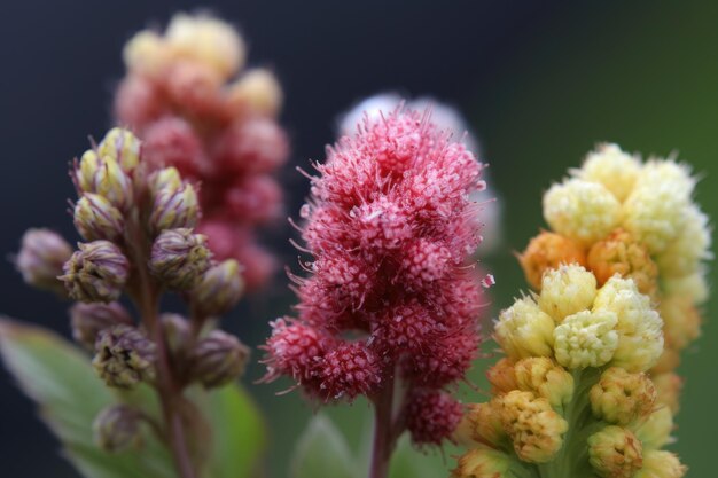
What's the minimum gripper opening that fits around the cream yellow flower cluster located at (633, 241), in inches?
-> 0.5 in.
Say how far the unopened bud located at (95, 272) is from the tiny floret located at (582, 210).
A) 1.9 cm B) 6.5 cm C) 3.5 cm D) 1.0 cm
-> C) 3.5 cm
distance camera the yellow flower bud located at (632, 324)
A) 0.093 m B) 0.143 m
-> A) 0.093 m
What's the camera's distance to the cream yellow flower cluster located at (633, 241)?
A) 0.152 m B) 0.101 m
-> B) 0.101 m
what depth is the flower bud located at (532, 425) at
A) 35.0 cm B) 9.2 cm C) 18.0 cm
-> B) 9.2 cm
